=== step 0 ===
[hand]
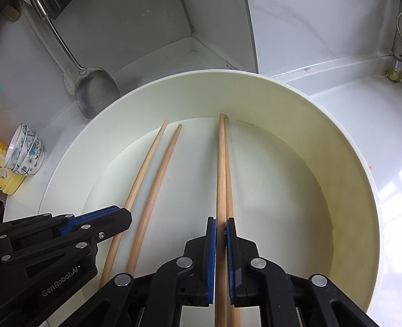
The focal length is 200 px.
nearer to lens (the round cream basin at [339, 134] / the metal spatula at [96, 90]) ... the round cream basin
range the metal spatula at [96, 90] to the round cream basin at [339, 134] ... 37.3 centimeters
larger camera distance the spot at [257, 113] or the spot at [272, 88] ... the spot at [257, 113]
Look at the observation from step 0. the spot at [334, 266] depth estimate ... 10.1 centimeters
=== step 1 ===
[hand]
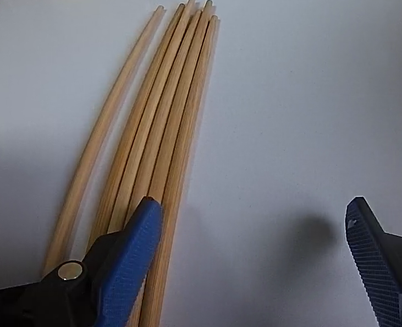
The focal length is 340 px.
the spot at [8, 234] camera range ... 14.5 centimeters
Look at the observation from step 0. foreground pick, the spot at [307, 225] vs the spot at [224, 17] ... the spot at [307, 225]
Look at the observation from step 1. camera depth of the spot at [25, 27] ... 24.5 centimeters
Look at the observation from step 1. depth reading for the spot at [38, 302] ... 7.0 centimeters
